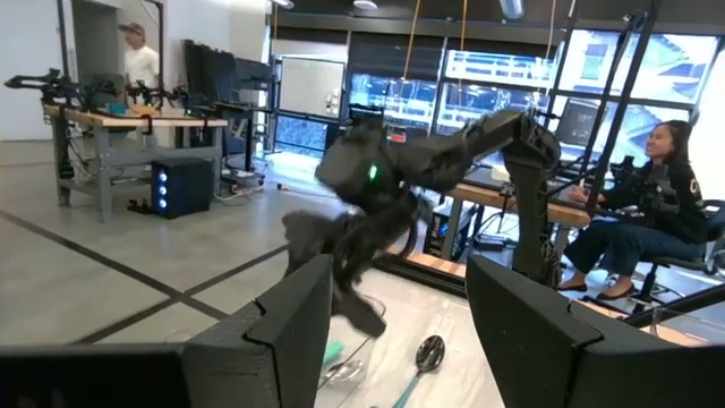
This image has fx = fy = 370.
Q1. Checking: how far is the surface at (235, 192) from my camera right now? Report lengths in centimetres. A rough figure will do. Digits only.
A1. 405

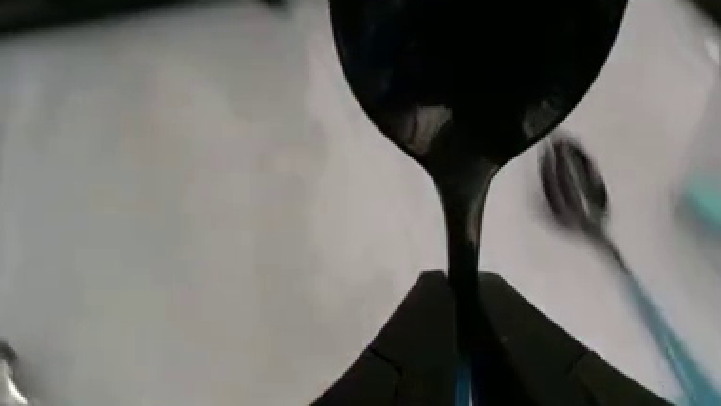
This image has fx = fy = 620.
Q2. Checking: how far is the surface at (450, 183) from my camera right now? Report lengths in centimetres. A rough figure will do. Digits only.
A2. 10

